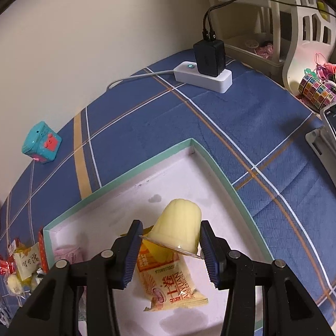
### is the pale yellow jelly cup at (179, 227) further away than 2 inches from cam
yes

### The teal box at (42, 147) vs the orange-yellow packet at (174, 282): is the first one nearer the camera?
no

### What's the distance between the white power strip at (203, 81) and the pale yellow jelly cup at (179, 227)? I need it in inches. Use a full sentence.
Measured point to point, the white power strip at (203, 81) and the pale yellow jelly cup at (179, 227) are 10.8 inches apart.

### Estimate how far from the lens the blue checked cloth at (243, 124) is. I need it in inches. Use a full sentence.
In camera coordinates, the blue checked cloth at (243, 124) has a depth of 8.6 inches.

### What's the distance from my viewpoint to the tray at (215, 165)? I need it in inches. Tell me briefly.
The tray at (215, 165) is at a depth of 6.8 inches.

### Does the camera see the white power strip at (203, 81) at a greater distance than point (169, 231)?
yes

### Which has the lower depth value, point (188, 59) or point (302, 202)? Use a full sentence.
Between point (188, 59) and point (302, 202), the lens is nearest to point (302, 202).

